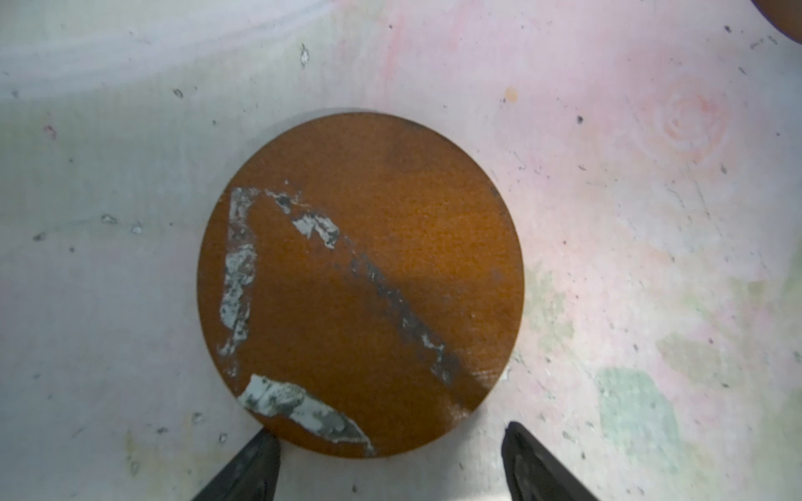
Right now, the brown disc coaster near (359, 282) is 4.8 centimetres from the gripper tips.
